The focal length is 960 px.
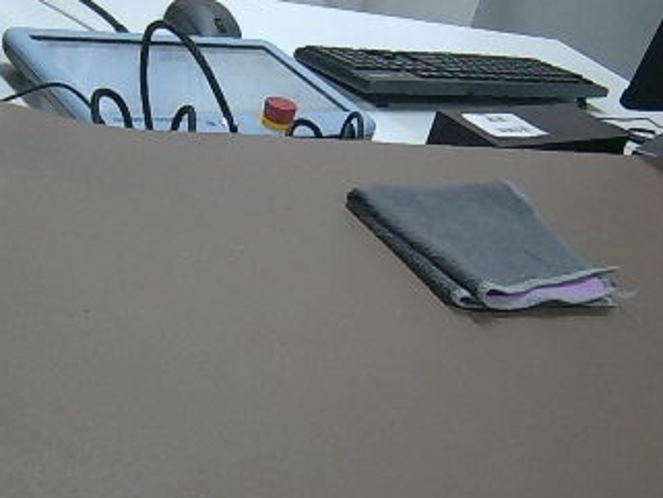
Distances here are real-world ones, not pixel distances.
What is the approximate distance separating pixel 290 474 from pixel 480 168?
1.302 feet

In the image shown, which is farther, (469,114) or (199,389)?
(469,114)

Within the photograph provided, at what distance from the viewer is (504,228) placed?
22.81 inches

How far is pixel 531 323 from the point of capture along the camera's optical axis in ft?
1.657

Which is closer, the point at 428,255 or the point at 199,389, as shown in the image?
the point at 199,389

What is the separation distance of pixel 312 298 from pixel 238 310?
0.045m

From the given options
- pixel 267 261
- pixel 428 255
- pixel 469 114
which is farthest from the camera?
pixel 469 114

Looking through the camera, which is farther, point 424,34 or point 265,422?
point 424,34

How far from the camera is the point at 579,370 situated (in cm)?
47.5

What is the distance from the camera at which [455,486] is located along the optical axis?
365 millimetres

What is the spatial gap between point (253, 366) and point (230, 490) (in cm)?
7.8

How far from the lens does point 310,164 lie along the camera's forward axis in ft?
2.000

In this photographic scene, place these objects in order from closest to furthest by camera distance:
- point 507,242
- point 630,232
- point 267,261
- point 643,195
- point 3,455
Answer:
point 3,455 → point 267,261 → point 507,242 → point 630,232 → point 643,195

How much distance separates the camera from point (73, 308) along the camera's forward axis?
1.302ft

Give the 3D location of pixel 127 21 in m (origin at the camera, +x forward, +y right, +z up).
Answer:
(1.096, -0.228, 0.251)

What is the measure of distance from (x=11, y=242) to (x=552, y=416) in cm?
25.5

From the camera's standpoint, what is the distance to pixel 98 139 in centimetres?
55.3

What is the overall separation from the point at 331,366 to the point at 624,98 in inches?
20.71

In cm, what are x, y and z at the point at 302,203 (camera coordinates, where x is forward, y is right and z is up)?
(55.6, -1.7, 2.6)

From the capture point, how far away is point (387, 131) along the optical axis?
3.369 ft

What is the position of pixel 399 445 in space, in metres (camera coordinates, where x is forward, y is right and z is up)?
(0.379, 0.027, -0.078)

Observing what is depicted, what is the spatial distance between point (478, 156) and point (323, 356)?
0.337m

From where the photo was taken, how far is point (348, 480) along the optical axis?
0.351 meters
